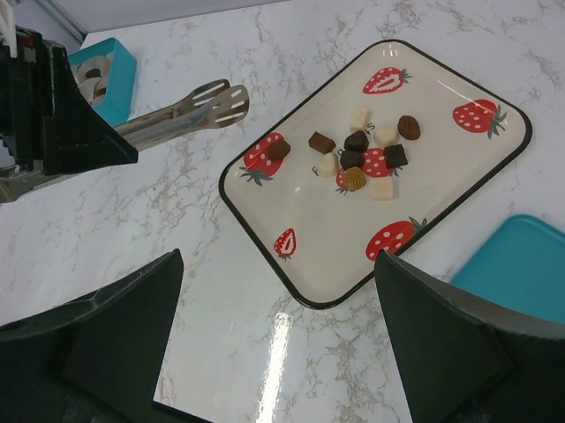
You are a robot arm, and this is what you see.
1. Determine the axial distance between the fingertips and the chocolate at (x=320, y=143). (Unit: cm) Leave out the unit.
30.9
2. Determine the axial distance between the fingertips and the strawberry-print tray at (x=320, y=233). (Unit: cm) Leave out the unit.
19.0
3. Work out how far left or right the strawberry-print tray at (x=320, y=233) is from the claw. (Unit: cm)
5.5 to the right
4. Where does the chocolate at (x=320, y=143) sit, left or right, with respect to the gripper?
right
